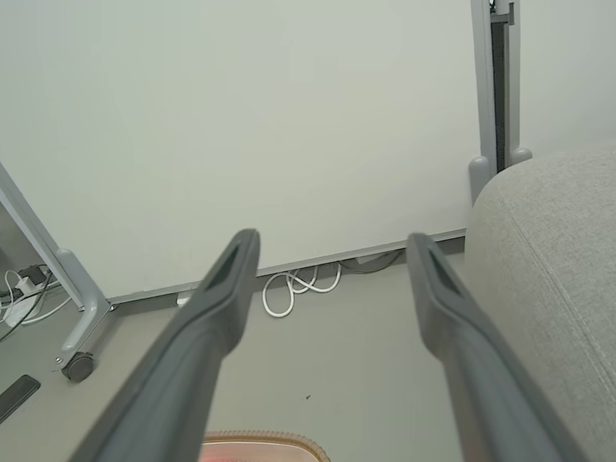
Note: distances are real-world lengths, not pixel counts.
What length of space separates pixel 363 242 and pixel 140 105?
521mm

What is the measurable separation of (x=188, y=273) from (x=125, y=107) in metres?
0.396

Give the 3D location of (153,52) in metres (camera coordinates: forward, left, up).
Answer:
(0.650, 0.269, 0.309)

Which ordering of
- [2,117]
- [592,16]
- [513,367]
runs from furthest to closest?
[2,117], [592,16], [513,367]

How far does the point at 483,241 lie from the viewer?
0.419 metres

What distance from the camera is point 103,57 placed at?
661 mm

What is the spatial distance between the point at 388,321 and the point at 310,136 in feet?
1.302

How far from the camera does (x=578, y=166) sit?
37.7 cm

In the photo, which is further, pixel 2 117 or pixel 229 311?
pixel 2 117

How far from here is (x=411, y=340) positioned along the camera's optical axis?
688 millimetres

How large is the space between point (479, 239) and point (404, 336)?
33.3cm

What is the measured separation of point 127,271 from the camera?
0.923 meters

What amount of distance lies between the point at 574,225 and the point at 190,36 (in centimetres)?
63.1

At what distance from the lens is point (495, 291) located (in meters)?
0.370

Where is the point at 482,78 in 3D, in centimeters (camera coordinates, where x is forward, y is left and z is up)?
(62.6, -30.6, 26.9)

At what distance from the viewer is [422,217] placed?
0.785 m

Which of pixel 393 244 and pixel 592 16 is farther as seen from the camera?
pixel 393 244

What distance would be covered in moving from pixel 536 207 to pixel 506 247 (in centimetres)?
5.0

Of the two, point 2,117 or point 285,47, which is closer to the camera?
point 285,47

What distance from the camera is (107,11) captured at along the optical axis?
621 mm

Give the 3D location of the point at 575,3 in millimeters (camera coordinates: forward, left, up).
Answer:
(545, -429, 366)

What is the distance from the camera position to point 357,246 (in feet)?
2.744

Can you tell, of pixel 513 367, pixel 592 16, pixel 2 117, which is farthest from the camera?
pixel 2 117
